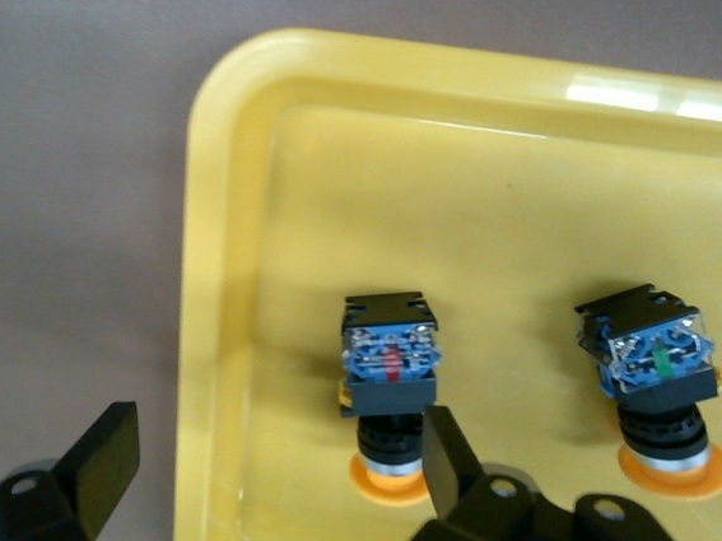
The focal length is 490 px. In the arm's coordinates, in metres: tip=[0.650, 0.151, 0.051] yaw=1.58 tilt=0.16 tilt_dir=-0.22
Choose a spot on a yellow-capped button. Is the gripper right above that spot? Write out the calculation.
Yellow-capped button: at (391, 369)
Where the gripper would land: (295, 342)
Offset right in the image ~ 0.038 m
Offset up in the image ~ 0.004 m
Image right, in the arm's axes = (cos(yaw), sin(yaw)) = (cos(1.58), sin(1.58)) = (-0.009, 1.000)
Image up, in the arm's axes = (-sin(yaw), cos(yaw)) = (-1.000, -0.009)
Move = offset right * image right + offset up * image up = 0.038 * (-0.009, 1.000) + 0.004 * (-1.000, -0.009) = (-0.004, 0.038) m
Goal = tip + move = (0.650, 0.151) + (-0.004, 0.038) = (0.646, 0.189) m
Distance to move = sqrt((-0.004)**2 + 0.038**2) = 0.038 m
Lined up (within 0.02 m)? 0.038 >= 0.02, so no
